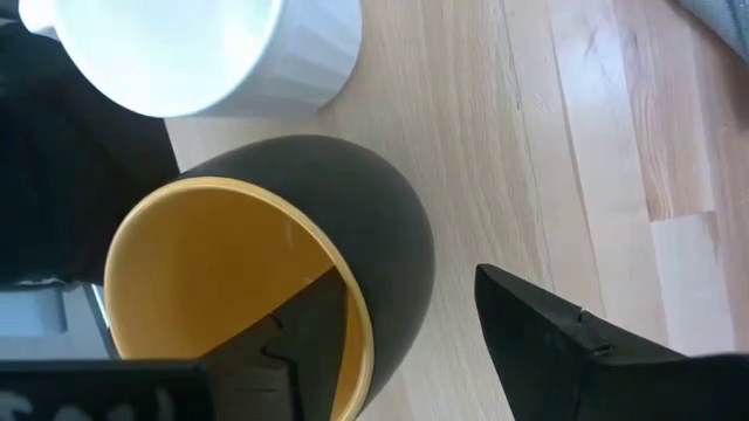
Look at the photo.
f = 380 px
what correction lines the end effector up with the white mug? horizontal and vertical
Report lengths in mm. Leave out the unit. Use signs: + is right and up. -77, +54
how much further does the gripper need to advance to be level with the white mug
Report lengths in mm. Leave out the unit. 33
